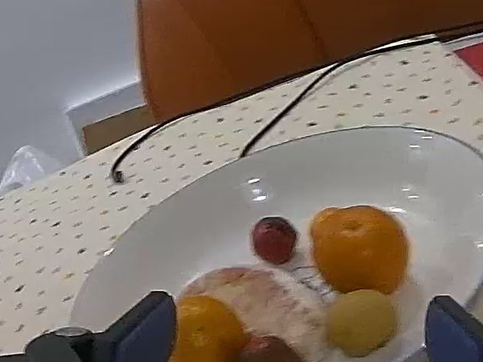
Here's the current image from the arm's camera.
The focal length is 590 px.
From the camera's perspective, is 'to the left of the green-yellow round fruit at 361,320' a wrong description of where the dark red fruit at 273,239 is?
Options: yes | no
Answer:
no
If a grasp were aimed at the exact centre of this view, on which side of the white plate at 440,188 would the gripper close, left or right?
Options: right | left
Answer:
left
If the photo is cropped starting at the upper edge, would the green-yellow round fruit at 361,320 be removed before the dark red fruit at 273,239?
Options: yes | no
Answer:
no
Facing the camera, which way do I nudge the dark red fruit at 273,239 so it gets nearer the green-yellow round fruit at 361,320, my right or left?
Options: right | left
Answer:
left
